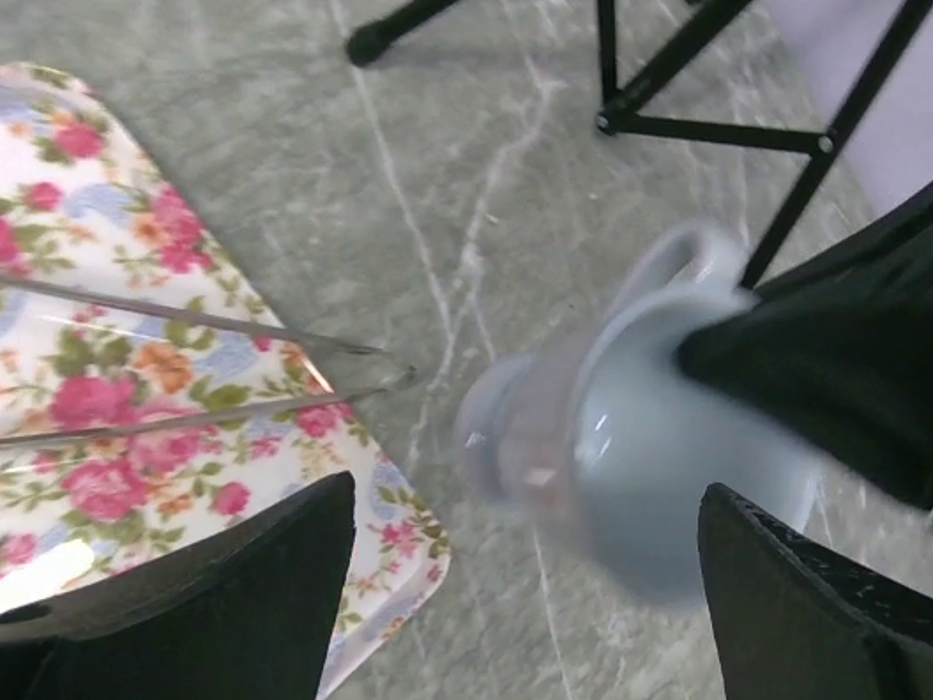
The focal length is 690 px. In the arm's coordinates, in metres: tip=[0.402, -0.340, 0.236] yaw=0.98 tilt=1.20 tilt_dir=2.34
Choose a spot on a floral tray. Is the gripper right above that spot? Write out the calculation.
Floral tray: pixel (85, 214)
Where the gripper would land: (330, 551)
Error right in the image ≈ -0.122 m
Error up in the image ≈ 0.141 m
Image right, in the arm's axes = (cos(yaw), sin(yaw)) = (cos(0.98), sin(0.98)) = (0.557, 0.830)
Image up, in the arm's axes = (-sin(yaw), cos(yaw)) = (-0.830, 0.557)
Move = error right * image right + error up * image up = -0.122 * (0.557, 0.830) + 0.141 * (-0.830, 0.557) = (-0.185, -0.023) m
Target = tip + move = (0.402, -0.340) + (-0.185, -0.023) = (0.217, -0.363) m
Length of the move = sqrt((-0.185)^2 + (-0.023)^2) = 0.186 m
Lined up (within 0.02 m)? 0.186 >= 0.02, so no
